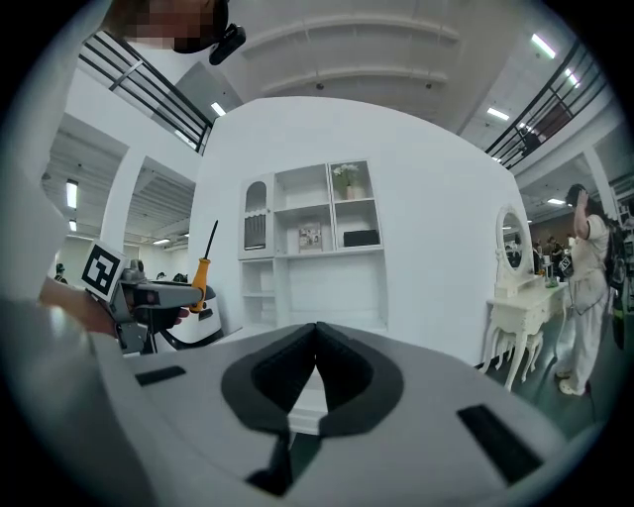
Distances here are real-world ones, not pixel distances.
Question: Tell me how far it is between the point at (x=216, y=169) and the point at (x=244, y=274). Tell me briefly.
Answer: 1432mm

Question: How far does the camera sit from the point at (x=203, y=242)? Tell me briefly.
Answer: Close to 1398mm.

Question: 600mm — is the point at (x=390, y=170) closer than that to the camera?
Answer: no

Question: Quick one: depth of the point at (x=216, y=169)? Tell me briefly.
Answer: About 1480mm from the camera.

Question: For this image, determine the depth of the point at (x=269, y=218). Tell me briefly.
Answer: I'd estimate 976mm.

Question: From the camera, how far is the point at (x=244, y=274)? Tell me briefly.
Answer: The camera is 1008mm from the point at (x=244, y=274).

